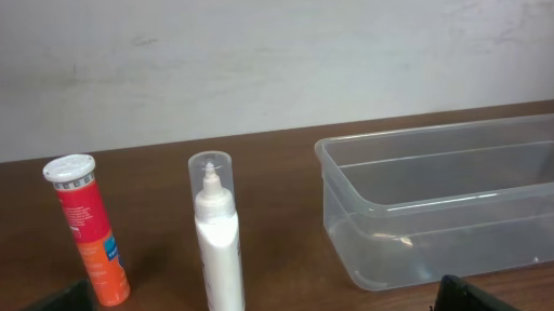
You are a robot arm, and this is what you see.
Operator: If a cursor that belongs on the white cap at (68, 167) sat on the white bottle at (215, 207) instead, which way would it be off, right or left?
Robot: Right
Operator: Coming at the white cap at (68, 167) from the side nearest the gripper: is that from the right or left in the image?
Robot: Right
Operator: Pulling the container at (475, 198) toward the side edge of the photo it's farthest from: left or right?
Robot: Left
